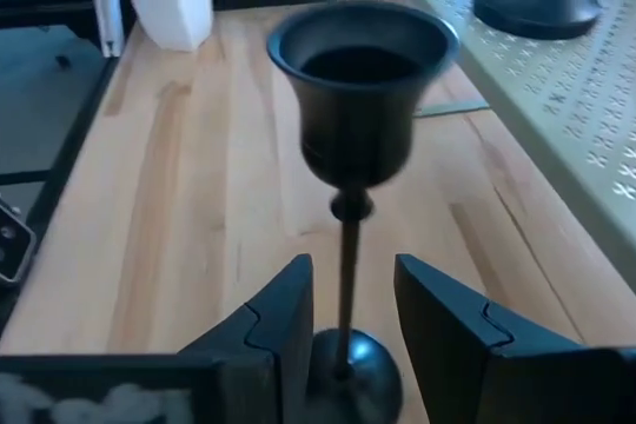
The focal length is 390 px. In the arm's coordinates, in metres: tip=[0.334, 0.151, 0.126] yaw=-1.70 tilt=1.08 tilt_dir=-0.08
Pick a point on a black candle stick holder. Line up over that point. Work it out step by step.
Black candle stick holder: pixel (359, 53)
Going straight down, the gripper lands at: (363, 276)
Offset right in the image ≈ 0.002 m
Offset up in the image ≈ 0.026 m
Image right, in the arm's axes = (cos(yaw), sin(yaw)) = (cos(-1.70), sin(-1.70)) = (-0.129, -0.992)
Image up, in the arm's axes = (-sin(yaw), cos(yaw)) = (0.992, -0.129)
Move = offset right · image right + offset up · image up = 0.002 · (-0.129, -0.992) + 0.026 · (0.992, -0.129) = (0.026, -0.005) m
Goal = tip + move = (0.334, 0.151) + (0.026, -0.005) = (0.360, 0.146) m
Length of the move = √(0.026² + (-0.005)²) = 0.026 m
Lined up already (within 0.02 m)? 0.026 ≥ 0.02, so no
